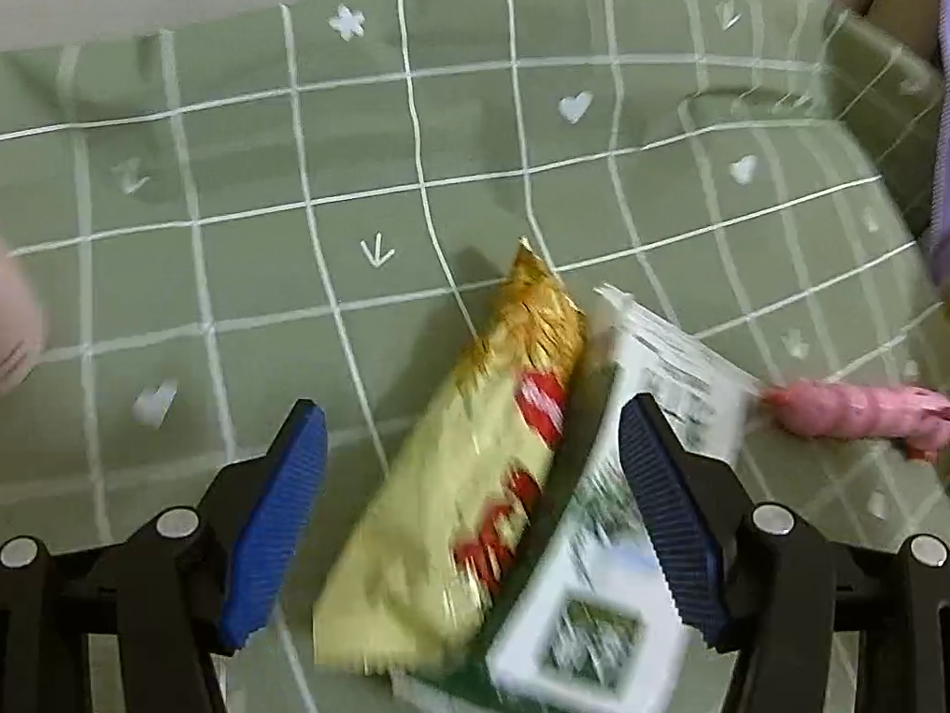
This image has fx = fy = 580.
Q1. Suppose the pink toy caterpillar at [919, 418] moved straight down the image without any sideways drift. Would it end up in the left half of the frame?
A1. no

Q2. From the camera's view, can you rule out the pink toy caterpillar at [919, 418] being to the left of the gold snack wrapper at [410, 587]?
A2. yes

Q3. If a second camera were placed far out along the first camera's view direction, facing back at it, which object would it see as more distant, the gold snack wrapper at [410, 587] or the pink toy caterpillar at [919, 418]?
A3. the gold snack wrapper

